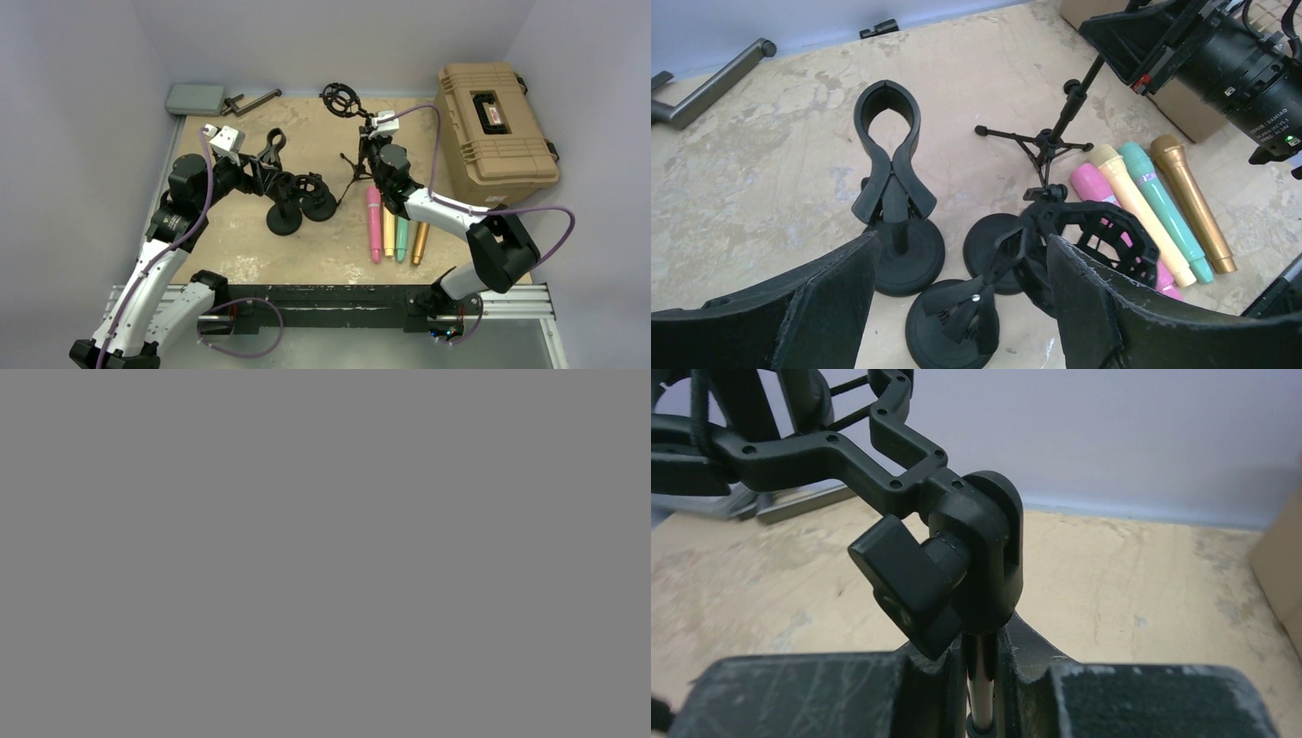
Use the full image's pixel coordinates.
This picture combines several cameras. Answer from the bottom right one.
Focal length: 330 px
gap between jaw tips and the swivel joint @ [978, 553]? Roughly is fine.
The swivel joint @ [978, 553] is 0.06 metres away.
